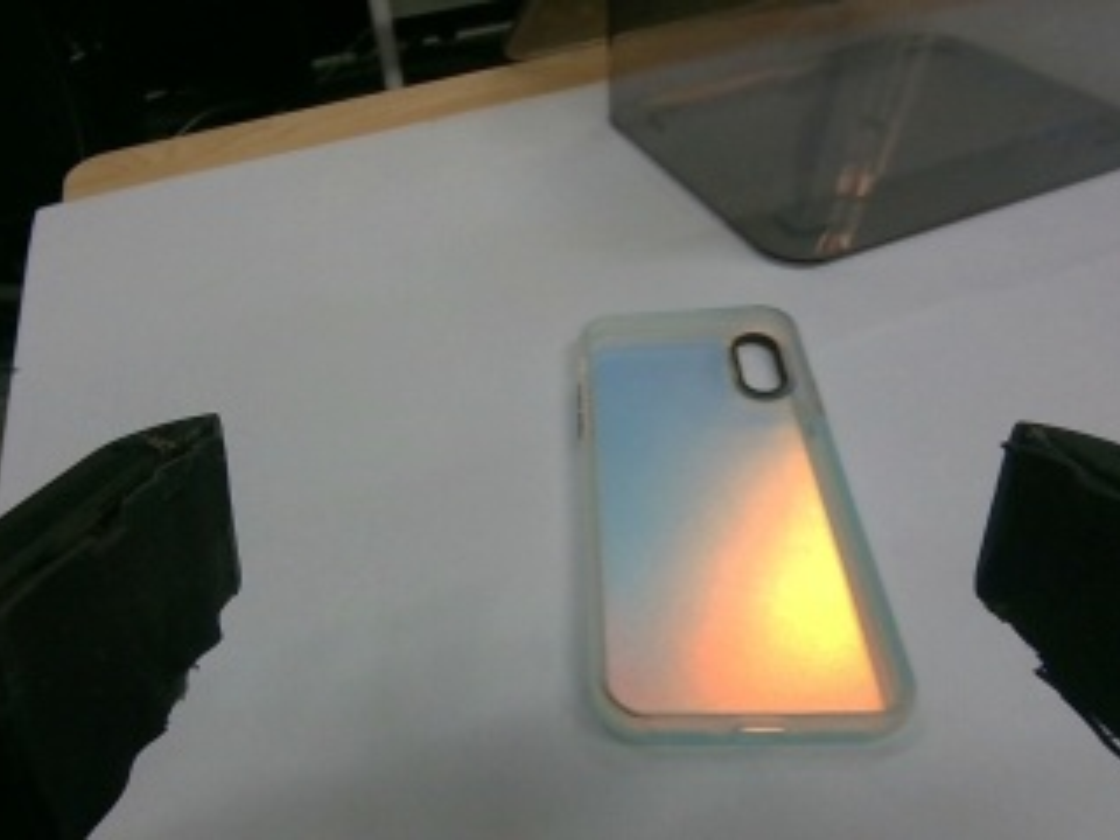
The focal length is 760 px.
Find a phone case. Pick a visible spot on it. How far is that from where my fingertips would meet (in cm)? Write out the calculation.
Where the fingertips would meet: at (600, 471), depth ≈ 11.4 cm
Phone case: at (743, 635), depth ≈ 19.4 cm
Forward = object depth − fingertip depth = 19.4 − 11.4 = 8.0 cm
Right of the fingertips ≈ 4.3 cm
Down from the fingertips ≈ 4.7 cm
Distance = √(forward² + right² + down²) = √(8.0² + 4.3² + 4.7²) = 10.2 cm
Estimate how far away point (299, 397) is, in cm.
26.4
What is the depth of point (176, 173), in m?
0.422
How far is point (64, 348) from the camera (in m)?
0.291
